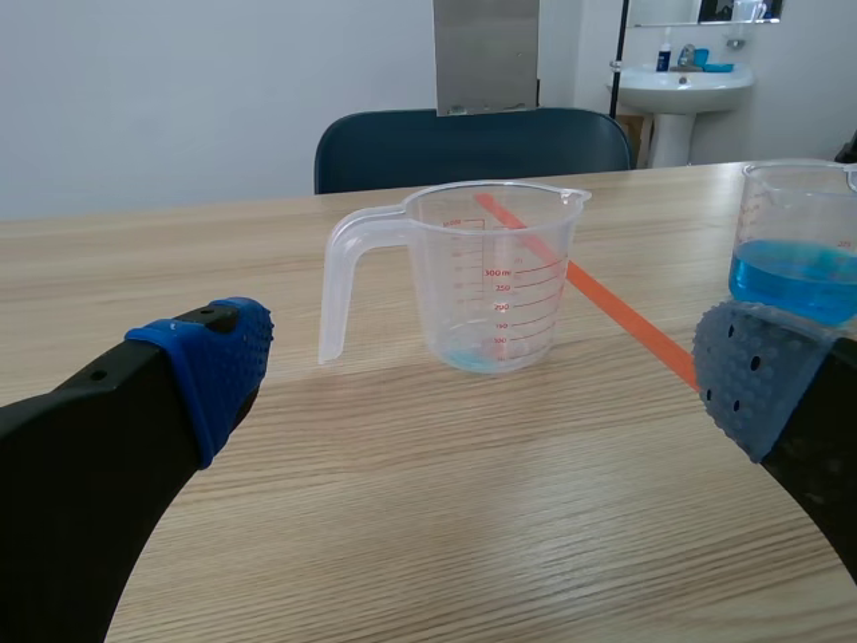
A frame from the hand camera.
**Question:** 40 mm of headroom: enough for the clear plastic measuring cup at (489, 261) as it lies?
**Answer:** No.

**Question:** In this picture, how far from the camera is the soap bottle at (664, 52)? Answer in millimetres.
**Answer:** 1774

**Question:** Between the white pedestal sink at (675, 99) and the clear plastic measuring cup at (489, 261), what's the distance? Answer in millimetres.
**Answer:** 1876

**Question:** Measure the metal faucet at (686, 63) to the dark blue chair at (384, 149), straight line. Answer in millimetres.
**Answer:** 1607

